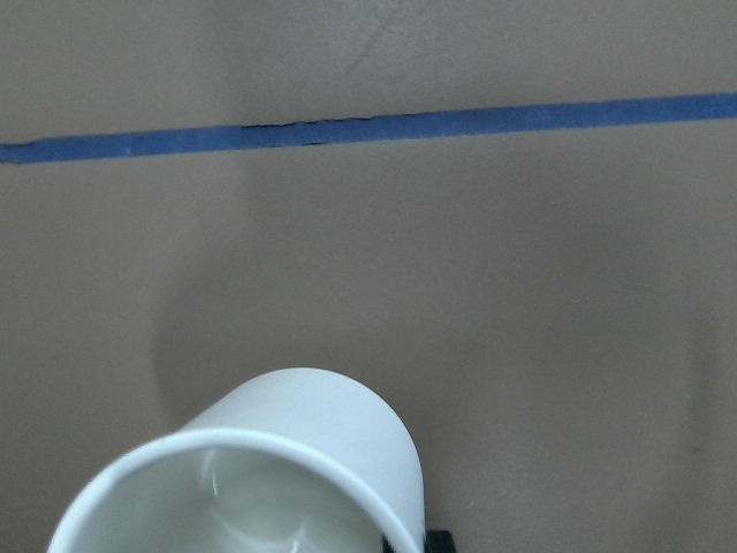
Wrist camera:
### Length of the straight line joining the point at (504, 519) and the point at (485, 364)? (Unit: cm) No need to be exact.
7

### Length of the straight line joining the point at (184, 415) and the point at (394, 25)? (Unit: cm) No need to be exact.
18

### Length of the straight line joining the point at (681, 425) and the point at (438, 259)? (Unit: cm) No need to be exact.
12

